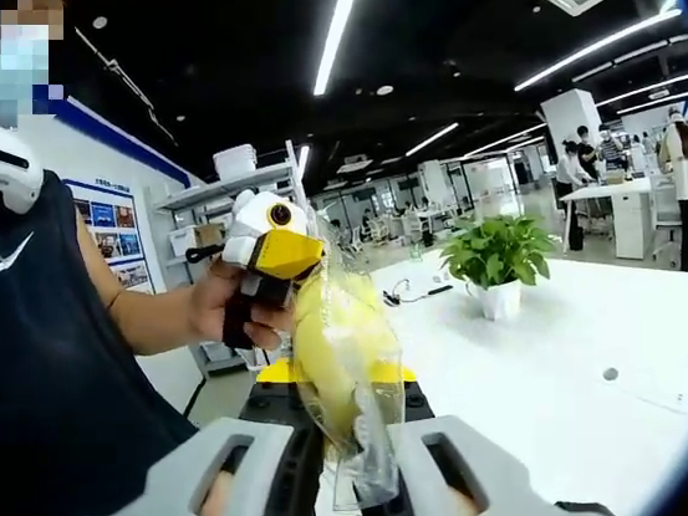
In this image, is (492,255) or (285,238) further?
(492,255)

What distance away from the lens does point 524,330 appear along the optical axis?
0.597m

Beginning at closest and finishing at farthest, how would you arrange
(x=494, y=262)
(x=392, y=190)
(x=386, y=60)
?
(x=494, y=262) → (x=386, y=60) → (x=392, y=190)

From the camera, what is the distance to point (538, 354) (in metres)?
0.475

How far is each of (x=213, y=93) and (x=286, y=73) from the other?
0.815 meters

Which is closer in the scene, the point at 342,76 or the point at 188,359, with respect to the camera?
the point at 188,359

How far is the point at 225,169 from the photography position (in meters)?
2.275

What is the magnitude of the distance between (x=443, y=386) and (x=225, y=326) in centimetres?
51.5

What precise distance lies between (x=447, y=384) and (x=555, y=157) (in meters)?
5.970

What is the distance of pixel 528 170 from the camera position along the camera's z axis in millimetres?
4600

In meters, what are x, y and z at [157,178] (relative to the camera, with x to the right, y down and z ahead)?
(-2.044, -0.838, 2.243)

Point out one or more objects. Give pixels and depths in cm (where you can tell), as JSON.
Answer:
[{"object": "potted plant", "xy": [499, 264], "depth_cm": 59.2}, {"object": "clear bag", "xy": [355, 376]}, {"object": "yellow block", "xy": [334, 351]}]

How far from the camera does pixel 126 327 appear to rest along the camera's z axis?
274 millimetres

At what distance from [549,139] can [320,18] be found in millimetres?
5308

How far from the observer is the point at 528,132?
14.339 ft

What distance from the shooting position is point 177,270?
2322mm

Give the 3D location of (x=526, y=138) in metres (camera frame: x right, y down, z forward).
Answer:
(4.199, -2.617, 4.432)

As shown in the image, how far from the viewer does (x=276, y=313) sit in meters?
0.227
